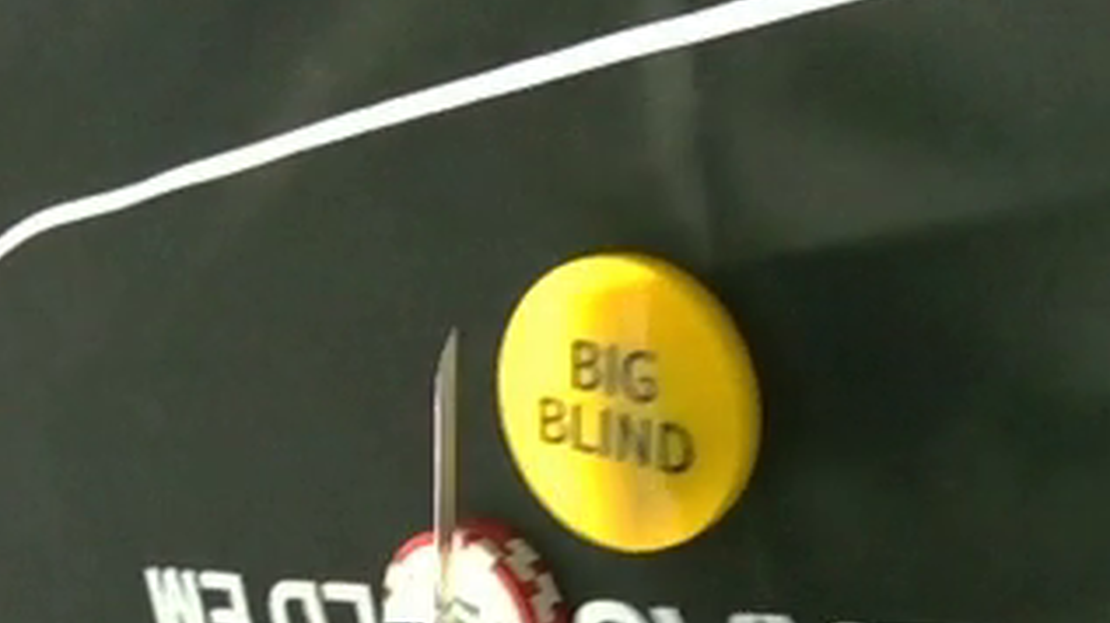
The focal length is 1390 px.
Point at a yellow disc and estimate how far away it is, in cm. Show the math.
Location: (628, 383)
Edge pixels: (582, 262), (676, 544)
Size in the image = sqrt((676 - 582)**2 + (544 - 262)**2) = 297 px
True size ~ 4.9 cm
Depth = focal length * true size / size in the image = 1390 * 4.9 / 297 = 22.9 cm
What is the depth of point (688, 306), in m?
0.22
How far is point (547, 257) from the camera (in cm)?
23.9
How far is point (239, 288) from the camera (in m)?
0.30
